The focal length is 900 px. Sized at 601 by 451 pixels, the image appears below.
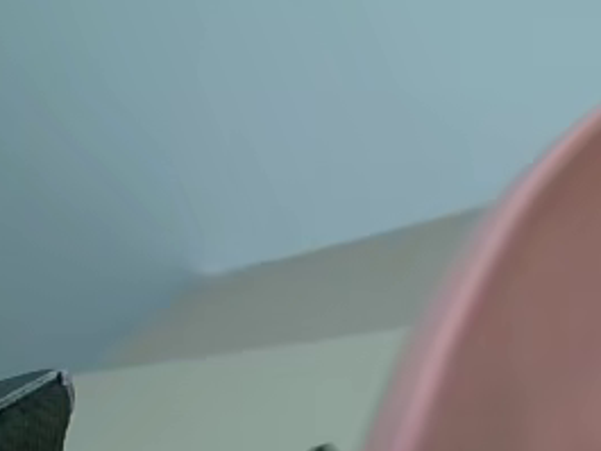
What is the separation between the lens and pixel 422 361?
8.4cm

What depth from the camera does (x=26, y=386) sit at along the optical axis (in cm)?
8.9

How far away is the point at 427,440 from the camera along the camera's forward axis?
0.080 m

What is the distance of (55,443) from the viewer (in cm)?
9.6

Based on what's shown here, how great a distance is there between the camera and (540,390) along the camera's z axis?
89 millimetres

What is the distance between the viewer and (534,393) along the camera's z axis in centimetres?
8.9
